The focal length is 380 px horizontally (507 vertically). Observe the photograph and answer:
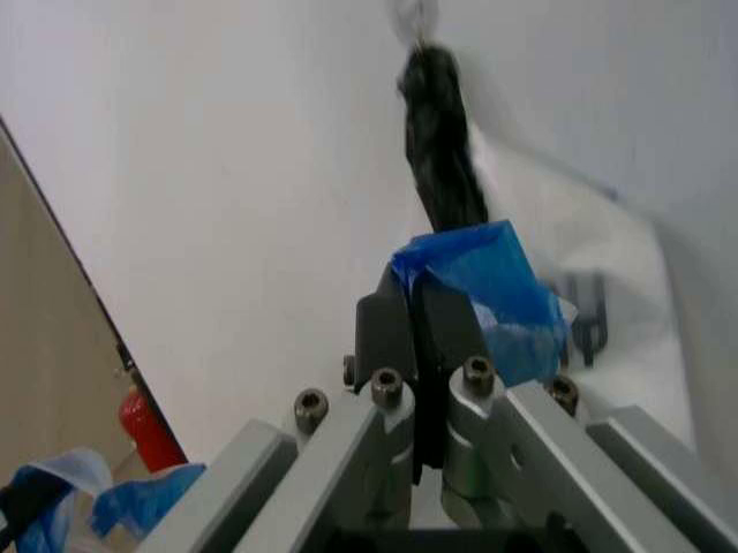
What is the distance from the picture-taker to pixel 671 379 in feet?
0.912

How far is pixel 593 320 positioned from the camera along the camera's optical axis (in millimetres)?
303

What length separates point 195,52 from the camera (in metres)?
0.488

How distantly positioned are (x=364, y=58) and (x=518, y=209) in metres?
0.180

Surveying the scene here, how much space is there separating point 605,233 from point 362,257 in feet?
0.786

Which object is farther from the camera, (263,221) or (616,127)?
(263,221)

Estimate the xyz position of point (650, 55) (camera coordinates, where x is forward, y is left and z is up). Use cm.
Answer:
(24.4, -18.9, 11.1)

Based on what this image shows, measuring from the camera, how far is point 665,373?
28.0cm

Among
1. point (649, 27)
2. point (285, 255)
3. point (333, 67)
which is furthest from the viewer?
point (285, 255)

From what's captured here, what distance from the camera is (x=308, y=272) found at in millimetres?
493

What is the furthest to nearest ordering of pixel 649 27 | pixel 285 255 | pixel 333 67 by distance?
pixel 285 255
pixel 333 67
pixel 649 27

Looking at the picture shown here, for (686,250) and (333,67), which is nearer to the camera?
(686,250)

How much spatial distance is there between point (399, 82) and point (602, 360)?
25.1 cm

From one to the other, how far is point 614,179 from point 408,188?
173 mm

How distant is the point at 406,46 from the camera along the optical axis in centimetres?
33.5

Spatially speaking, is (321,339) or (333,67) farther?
(321,339)

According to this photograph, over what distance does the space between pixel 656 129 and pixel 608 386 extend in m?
0.150

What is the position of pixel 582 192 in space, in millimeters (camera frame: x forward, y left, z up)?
(289, -170, 51)

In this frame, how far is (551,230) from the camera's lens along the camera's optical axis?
1.012ft

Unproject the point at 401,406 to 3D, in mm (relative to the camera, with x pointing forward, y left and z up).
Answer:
(88, -9, -22)

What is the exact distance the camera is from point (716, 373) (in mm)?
271

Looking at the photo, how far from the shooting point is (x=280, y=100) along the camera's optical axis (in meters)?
0.436

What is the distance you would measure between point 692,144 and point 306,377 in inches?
18.32
